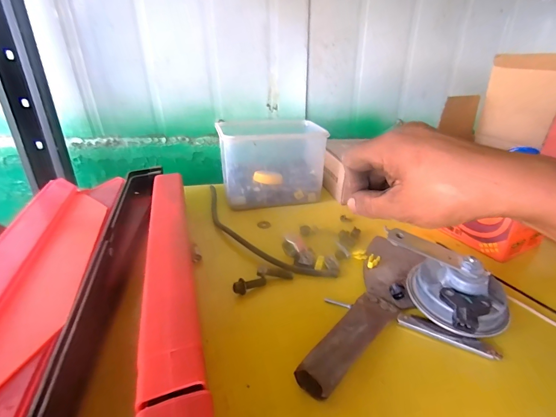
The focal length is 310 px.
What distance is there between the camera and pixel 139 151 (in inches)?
22.69

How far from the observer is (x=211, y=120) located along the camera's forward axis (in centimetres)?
57.4

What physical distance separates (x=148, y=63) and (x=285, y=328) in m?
0.463

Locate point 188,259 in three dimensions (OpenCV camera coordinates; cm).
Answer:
(-7.5, 4.4, 27.3)

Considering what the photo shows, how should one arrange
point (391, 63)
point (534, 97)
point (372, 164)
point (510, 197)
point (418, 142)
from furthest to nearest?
point (391, 63) > point (534, 97) > point (372, 164) > point (418, 142) > point (510, 197)

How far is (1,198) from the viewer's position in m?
0.575

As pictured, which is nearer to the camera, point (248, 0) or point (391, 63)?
point (248, 0)

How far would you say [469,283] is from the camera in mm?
255

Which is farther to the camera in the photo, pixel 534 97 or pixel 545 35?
pixel 545 35

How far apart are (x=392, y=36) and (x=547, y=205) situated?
48.7 cm

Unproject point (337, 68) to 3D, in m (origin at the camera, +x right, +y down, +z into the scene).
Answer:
(0.109, -0.252, 0.556)

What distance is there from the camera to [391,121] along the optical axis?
24.27 inches

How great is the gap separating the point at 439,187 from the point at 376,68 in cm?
44.8

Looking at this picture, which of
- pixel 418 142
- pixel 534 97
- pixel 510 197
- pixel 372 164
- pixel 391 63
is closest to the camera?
pixel 510 197

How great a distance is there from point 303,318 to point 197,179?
405 mm

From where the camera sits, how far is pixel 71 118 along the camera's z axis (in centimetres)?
54.4

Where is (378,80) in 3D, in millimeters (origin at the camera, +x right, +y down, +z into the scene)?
(194, -242, 580)

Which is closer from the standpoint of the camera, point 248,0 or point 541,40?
point 248,0

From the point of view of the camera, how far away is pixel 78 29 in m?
0.491

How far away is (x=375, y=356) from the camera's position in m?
0.234

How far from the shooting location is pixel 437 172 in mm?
202

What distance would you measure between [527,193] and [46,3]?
62.3cm

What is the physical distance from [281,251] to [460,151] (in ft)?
0.724
